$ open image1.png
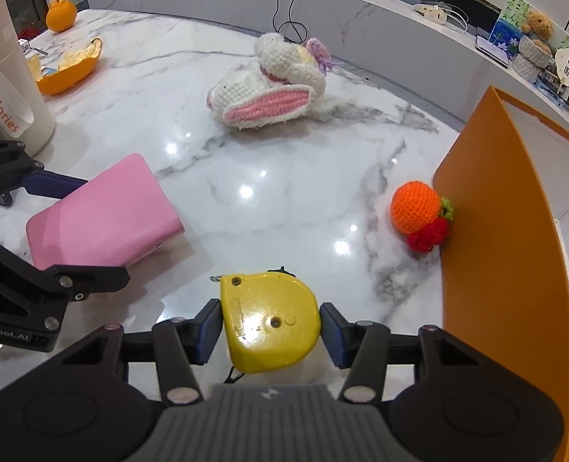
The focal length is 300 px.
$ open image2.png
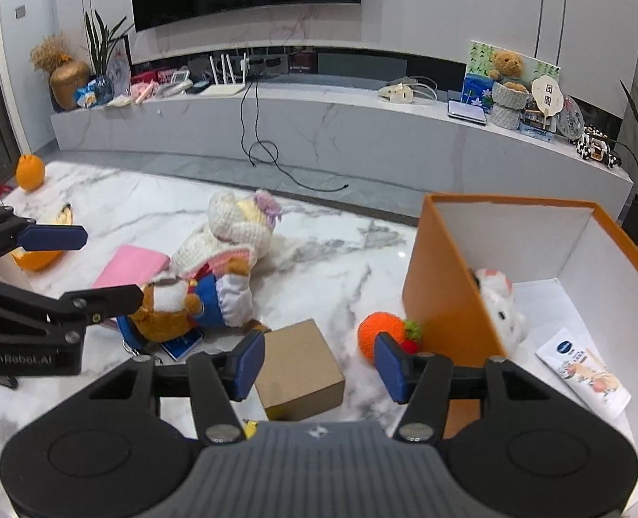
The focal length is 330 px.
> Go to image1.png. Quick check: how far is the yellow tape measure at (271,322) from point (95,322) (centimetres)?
Best guess: 13.7 centimeters.
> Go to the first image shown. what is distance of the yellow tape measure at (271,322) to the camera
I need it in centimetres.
The camera is 13.1 centimeters from the yellow tape measure at (271,322).
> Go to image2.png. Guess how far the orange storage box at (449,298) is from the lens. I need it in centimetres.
The depth is 20.3 centimeters.
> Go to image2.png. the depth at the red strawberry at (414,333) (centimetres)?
Depth: 24.9 centimeters.
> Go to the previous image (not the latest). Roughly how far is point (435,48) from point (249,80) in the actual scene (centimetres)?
102.2 centimeters
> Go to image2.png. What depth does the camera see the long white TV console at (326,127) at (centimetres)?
Close to 120.9 centimeters.
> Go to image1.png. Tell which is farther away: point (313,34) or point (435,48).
It would be point (313,34).
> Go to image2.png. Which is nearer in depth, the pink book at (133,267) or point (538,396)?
Point (538,396), by the look of it.
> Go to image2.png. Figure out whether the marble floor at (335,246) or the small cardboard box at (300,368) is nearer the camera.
That would be the small cardboard box.
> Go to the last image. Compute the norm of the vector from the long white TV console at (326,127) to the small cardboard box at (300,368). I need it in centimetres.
About 115.4 centimeters apart.
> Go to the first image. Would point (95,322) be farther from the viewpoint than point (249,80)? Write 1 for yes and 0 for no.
0
